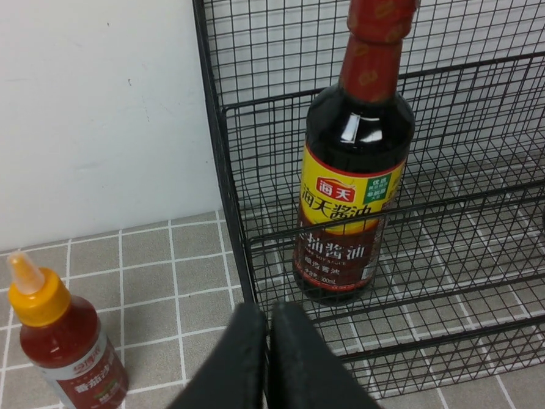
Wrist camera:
1. Point to the small red bottle.
<68, 352>
